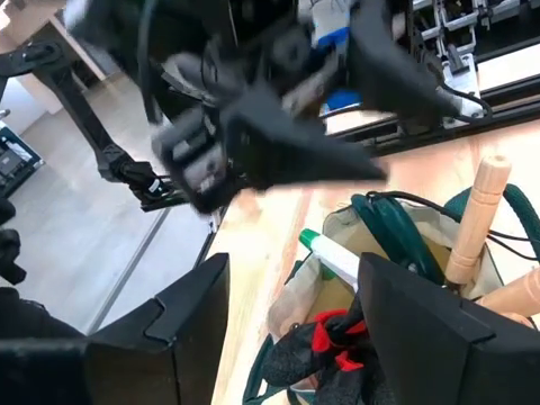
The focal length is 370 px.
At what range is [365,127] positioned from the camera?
0.634m

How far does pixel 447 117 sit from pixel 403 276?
0.118 m

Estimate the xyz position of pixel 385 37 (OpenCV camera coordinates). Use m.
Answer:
(0.060, -0.087, 0.192)

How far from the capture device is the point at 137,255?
2608mm

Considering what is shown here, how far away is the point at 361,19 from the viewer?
196 mm

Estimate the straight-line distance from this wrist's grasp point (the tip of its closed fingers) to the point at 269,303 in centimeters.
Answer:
40.0

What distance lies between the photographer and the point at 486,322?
65 mm

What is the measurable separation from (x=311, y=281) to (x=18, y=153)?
204.29 inches

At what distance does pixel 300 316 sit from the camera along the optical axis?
0.860ft

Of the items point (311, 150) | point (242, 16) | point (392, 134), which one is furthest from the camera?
point (392, 134)

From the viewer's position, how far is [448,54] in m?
0.622

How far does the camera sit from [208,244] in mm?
666

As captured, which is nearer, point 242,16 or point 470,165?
point 242,16

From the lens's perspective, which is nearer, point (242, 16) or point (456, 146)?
point (242, 16)

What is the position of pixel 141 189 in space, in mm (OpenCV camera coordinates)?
(-300, -30, 832)

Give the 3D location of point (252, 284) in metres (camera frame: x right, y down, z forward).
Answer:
(-0.026, 0.120, 0.534)

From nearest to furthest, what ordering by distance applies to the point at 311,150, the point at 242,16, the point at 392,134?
the point at 311,150
the point at 242,16
the point at 392,134

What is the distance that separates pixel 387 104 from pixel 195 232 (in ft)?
7.554

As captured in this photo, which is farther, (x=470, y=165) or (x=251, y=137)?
(x=470, y=165)

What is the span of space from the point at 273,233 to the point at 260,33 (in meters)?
0.414

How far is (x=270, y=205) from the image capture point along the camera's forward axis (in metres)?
0.651

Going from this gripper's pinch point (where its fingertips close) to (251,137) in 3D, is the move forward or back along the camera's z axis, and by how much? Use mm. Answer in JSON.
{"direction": "forward", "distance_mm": 70}

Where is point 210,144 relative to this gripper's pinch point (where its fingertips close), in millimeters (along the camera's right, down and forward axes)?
(-37, -49, 77)

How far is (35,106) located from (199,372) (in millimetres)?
5530

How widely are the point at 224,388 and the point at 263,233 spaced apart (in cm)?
24.7

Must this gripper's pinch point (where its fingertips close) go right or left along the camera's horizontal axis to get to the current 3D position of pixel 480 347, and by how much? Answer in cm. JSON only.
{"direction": "right", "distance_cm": 2.6}

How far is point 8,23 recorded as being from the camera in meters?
4.205
